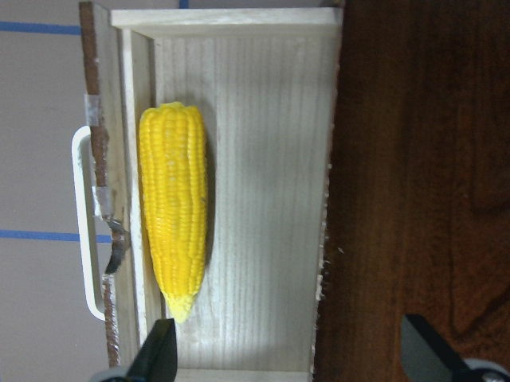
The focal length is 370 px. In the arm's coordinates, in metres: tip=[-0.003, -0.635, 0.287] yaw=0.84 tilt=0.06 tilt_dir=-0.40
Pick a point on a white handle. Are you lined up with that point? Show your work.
White handle: pixel (80, 147)
Where the gripper would land: (269, 226)
Gap right in the picture ≈ -0.144 m
Gap up in the picture ≈ 0.074 m
Picture right, in the arm's axes = (cos(yaw), sin(yaw)) = (cos(0.84), sin(0.84)) = (0.667, 0.745)
Picture up, in the arm's axes = (-sin(yaw), cos(yaw)) = (-0.745, 0.667)
Move = gap right × picture right + gap up × picture up = -0.144 × (0.667, 0.745) + 0.074 × (-0.745, 0.667) = (-0.151, -0.058) m
New position = tip + move = (-0.003, -0.635) + (-0.151, -0.058) = (-0.154, -0.693) m
Distance to move = √((-0.151)² + (-0.058)²) = 0.162 m
Lined up (within 0.02 m)? 0.162 ≥ 0.02, so no
